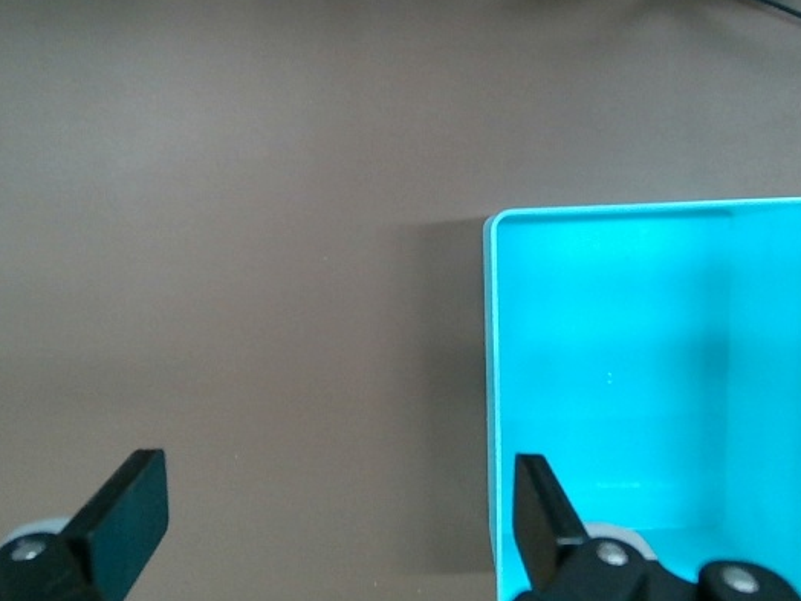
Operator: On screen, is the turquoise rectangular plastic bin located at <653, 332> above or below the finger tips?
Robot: above
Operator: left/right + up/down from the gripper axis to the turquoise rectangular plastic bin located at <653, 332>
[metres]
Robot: right: 0.26m, down: 0.06m
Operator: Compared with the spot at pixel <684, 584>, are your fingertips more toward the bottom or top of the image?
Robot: top
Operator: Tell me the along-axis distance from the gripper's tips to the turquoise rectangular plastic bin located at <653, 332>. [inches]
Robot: 14in
